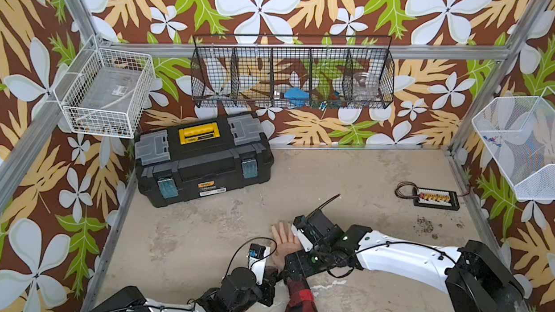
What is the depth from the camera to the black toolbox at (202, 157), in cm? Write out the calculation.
Actual size ≈ 24.3 cm
Edges: (195, 120), (210, 194)
Apparent size = sqrt((210 - 195)^2 + (194 - 120)^2) = 76 px
Focal length ≈ 330 px
Distance = focal length * actual size / apparent size = 330 * 24.3 / 76 = 105.5 cm
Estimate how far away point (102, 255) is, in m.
1.007
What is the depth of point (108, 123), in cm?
79.7
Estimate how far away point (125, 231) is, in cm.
101.5
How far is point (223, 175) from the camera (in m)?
1.013
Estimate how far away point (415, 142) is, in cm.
127.2
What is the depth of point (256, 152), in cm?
99.1
